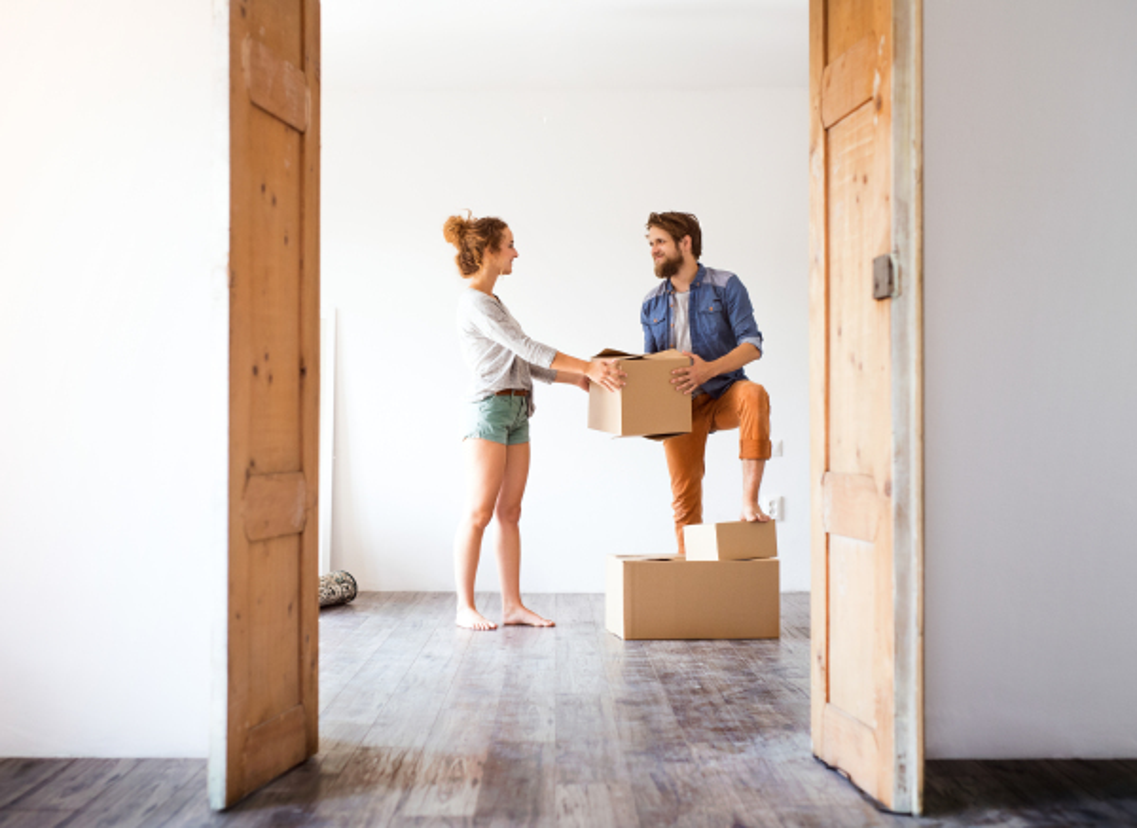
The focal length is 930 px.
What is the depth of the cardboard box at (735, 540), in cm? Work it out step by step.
Endpoints: (684, 543), (776, 538)
Real size ≈ 34.4 cm
Apparent size = √((776 - 684)² + (543 - 538)²) = 92 px
Depth = focal length · real size / apparent size = 930 · 34.4 / 92 = 347.7 cm
